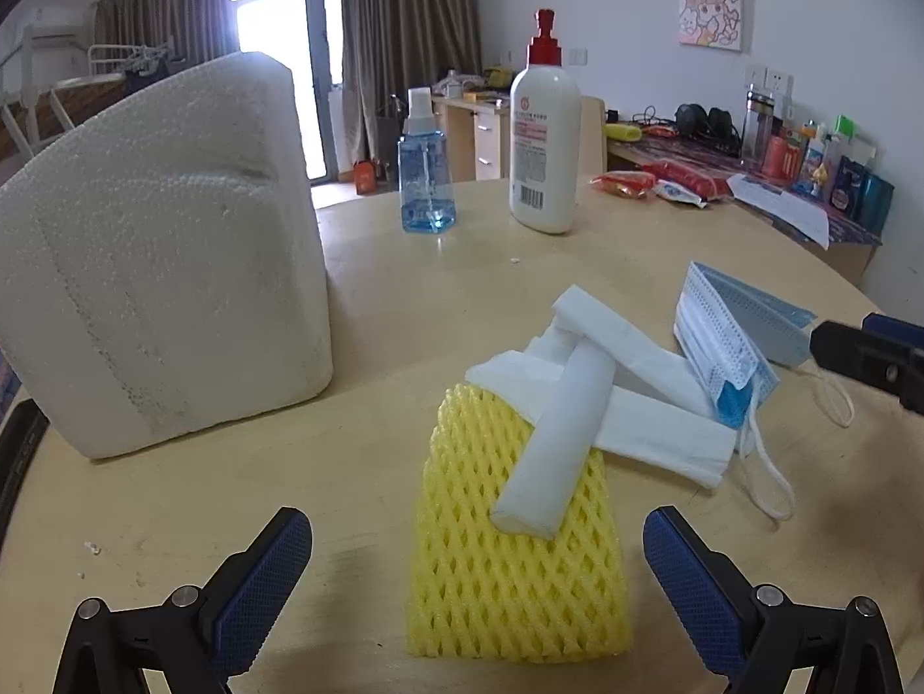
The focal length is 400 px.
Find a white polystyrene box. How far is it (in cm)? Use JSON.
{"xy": [144, 272], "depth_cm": 11.1}
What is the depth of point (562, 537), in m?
0.126
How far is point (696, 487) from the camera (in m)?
0.149
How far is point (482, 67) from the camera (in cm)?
254.8
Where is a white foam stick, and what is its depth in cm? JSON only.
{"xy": [532, 502], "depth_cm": 12.5}
